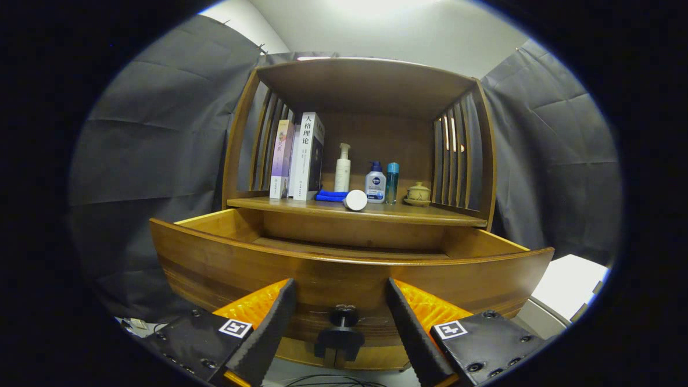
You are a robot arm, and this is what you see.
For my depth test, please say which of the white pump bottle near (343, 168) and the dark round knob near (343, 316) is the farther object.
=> the white pump bottle
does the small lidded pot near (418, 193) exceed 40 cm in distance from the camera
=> yes
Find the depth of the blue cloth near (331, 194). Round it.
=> 50 cm
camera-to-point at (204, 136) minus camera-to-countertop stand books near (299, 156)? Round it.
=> 25 cm
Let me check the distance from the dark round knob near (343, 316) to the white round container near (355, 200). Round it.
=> 22 cm
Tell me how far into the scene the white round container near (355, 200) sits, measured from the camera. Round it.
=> 32 cm
